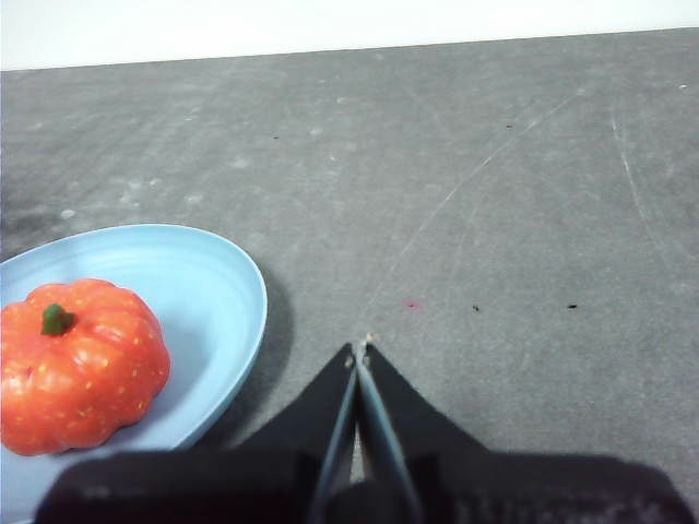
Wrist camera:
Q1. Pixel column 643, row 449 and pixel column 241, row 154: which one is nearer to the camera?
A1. Pixel column 643, row 449.

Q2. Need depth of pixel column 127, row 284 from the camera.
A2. About 31.7 cm.

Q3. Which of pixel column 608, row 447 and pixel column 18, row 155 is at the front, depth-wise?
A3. Pixel column 608, row 447.

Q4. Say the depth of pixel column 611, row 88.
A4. About 51.1 cm.

